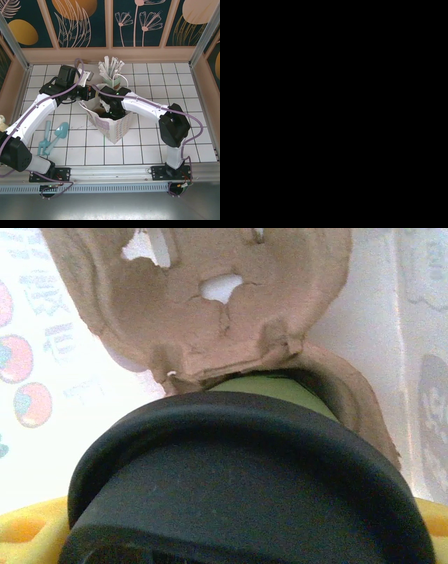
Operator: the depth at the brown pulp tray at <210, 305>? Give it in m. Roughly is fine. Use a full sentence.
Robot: The distance from the camera to the brown pulp tray at <210, 305> is 0.14 m.
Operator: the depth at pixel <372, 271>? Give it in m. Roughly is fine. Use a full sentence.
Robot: The distance from the camera to pixel <372, 271> is 0.12 m.
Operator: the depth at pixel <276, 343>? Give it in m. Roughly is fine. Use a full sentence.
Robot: The distance from the camera to pixel <276, 343> is 0.11 m.
